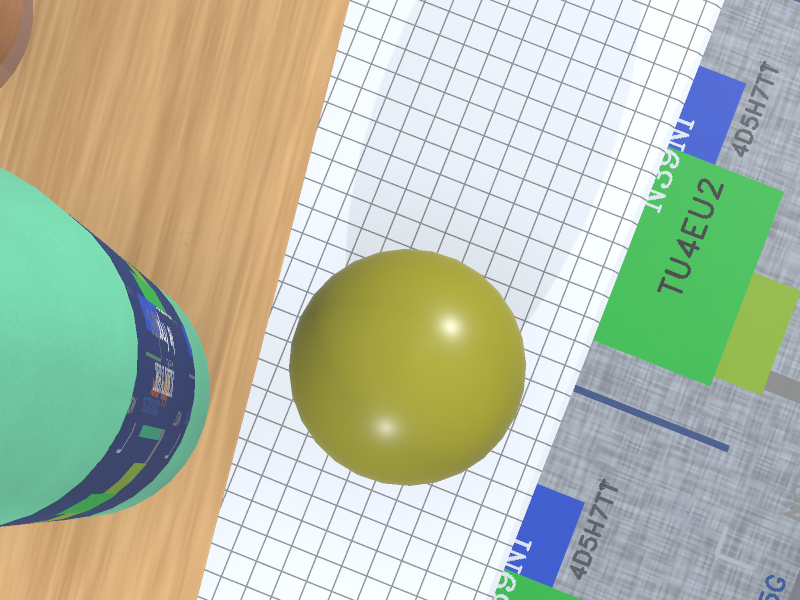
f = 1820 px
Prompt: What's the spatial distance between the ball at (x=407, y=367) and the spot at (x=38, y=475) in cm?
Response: Approx. 14.6 cm

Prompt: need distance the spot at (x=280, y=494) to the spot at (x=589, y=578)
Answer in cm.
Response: Approx. 91.4 cm

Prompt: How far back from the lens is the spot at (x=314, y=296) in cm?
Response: Approx. 50.9 cm

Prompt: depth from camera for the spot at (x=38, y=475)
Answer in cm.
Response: Approx. 35.5 cm

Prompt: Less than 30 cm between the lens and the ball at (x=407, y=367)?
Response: No

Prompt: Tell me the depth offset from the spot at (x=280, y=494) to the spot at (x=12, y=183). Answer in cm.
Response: Approx. -18.3 cm

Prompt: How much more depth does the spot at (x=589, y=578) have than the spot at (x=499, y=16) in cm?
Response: Approx. 86.7 cm

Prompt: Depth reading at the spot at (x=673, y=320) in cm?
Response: Approx. 144.5 cm

